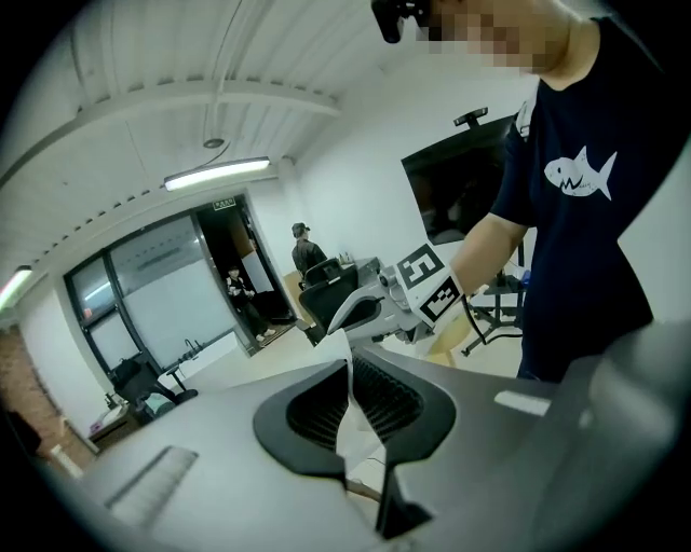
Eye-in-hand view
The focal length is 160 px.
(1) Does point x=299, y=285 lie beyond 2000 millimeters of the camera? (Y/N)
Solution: Y.
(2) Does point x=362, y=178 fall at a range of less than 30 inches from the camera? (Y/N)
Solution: N.
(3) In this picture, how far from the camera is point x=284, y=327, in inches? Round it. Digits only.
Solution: 115
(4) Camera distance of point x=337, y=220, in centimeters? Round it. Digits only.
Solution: 239
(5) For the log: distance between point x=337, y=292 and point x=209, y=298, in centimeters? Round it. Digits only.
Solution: 230
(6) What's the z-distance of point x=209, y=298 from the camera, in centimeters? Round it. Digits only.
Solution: 210
